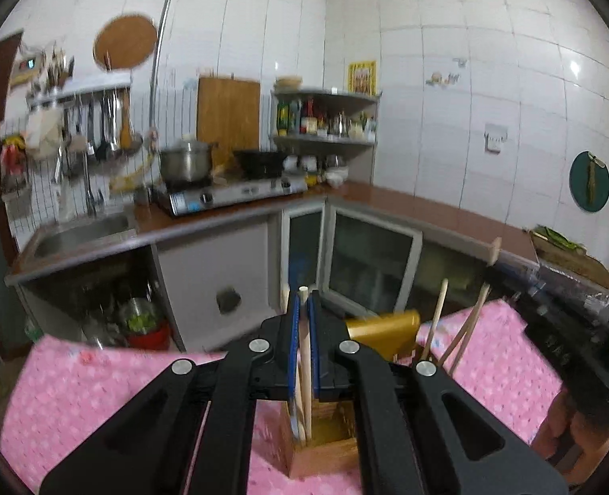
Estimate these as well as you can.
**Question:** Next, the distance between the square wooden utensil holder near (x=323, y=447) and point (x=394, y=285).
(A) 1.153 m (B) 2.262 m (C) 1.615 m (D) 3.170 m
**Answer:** (A) 1.153 m

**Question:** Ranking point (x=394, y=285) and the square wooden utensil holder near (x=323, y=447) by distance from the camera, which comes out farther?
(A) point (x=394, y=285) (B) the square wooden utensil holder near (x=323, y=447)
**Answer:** (A) point (x=394, y=285)

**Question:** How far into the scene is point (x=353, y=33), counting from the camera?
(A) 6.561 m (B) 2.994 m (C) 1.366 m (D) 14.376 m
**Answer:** (C) 1.366 m

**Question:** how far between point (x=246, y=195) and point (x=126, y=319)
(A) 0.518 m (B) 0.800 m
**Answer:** (B) 0.800 m

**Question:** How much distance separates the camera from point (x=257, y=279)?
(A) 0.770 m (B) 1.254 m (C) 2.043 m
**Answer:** (B) 1.254 m

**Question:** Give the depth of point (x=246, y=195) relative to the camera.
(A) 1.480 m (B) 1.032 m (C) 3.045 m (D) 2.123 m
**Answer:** (B) 1.032 m

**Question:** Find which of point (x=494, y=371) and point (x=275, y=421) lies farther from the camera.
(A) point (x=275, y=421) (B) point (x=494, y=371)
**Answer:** (B) point (x=494, y=371)

